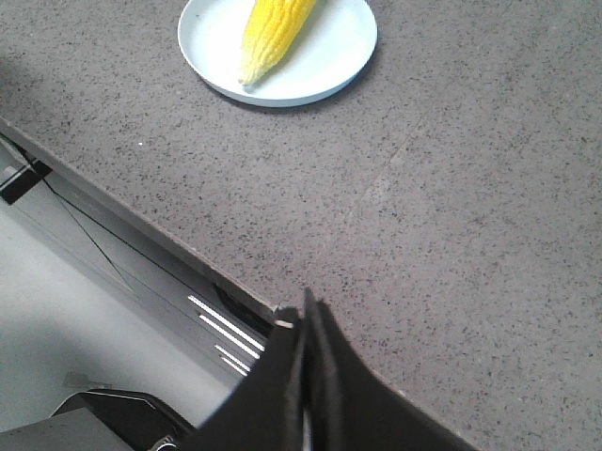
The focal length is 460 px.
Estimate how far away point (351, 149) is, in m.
0.388
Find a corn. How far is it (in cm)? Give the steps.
Pixel: (277, 21)
Opposite edges: (247, 24), (288, 47)
Size in pixels = √((288 − 247)² + (47 − 24)²) = 47 px
Physical size ≈ 4.0 cm
Distance from the camera = focal length × physical size ÷ size in pixels = 460 × 4.0 ÷ 47 = 39.1 cm
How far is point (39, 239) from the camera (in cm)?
127.8
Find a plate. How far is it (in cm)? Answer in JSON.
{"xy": [333, 46], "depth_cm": 44.5}
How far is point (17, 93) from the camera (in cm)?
41.1
